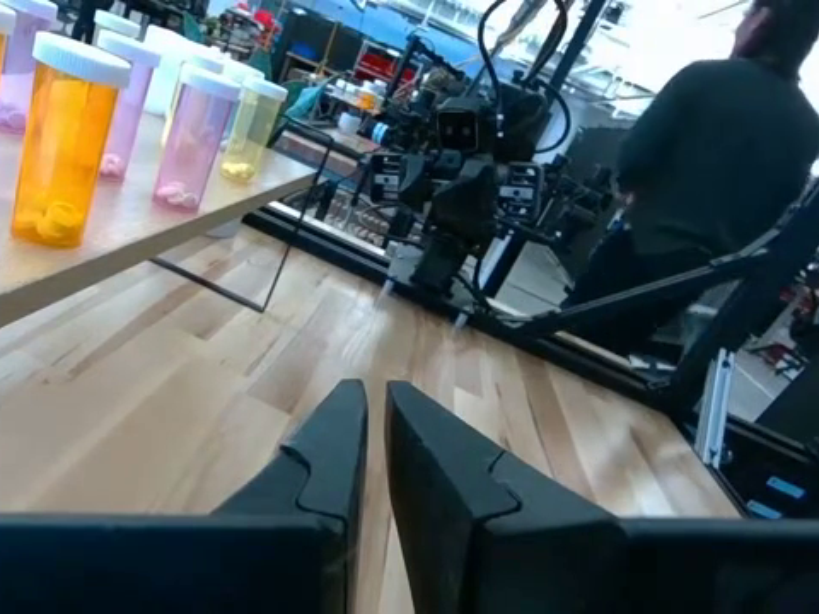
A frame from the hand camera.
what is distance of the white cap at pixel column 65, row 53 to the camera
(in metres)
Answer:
0.152 m.
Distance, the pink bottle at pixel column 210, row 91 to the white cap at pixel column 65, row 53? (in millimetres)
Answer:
92 mm.
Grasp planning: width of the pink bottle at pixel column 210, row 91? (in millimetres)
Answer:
21 mm.
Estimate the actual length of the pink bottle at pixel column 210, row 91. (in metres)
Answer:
0.061 m.
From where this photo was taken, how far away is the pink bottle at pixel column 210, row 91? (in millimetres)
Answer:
238 mm.
